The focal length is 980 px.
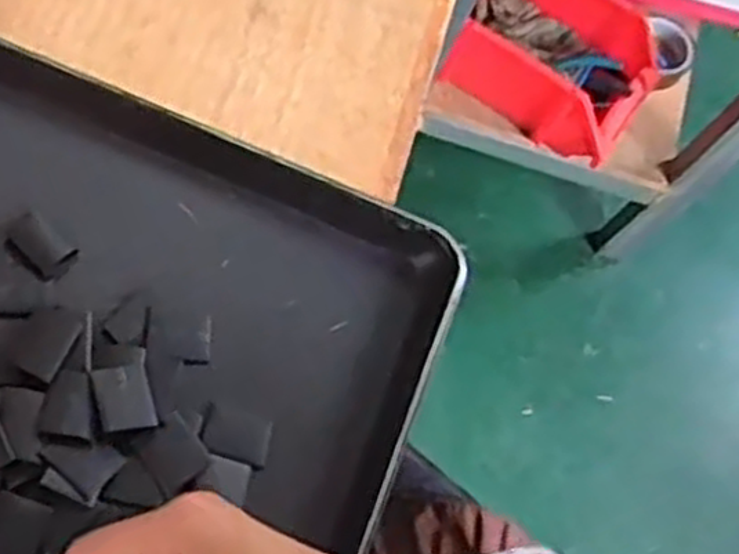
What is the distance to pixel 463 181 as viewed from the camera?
136.0 cm

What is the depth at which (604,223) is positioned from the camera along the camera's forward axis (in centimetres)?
147.4

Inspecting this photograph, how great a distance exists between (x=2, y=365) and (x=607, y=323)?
110.7 centimetres

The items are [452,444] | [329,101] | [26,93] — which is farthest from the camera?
[452,444]

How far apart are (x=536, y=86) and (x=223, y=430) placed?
0.827 metres

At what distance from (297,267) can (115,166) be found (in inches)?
4.31

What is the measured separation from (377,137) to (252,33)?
3.75 inches

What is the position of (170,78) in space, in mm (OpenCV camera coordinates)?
(-112, -111, 533)

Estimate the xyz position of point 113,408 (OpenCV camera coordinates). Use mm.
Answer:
(-119, 61, 439)

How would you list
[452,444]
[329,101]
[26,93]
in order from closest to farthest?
[26,93] → [329,101] → [452,444]

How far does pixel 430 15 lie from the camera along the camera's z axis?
598 millimetres

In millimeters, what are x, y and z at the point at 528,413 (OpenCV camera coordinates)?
(199, 181, 1349)

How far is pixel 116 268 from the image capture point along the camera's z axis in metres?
0.479

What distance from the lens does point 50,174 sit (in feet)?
1.590

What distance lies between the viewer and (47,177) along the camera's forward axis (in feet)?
1.587

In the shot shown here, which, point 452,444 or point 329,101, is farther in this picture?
point 452,444

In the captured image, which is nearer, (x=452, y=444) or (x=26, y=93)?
(x=26, y=93)

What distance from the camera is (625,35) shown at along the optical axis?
1249mm

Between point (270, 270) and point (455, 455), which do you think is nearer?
point (270, 270)

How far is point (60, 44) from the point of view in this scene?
52.8cm

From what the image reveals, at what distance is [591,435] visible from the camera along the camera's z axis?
4.484 feet

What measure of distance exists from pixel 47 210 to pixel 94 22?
0.127 m

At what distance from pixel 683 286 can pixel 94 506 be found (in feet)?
3.959
